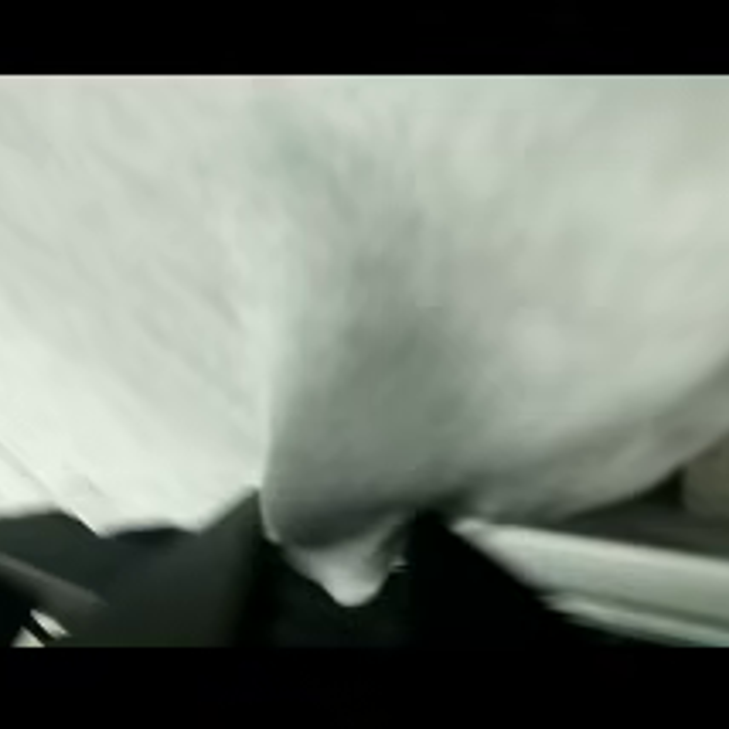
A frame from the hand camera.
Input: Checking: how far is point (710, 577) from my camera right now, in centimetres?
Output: 15.3
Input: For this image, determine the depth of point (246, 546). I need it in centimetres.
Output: 14.0
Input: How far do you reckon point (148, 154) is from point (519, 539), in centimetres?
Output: 10.6
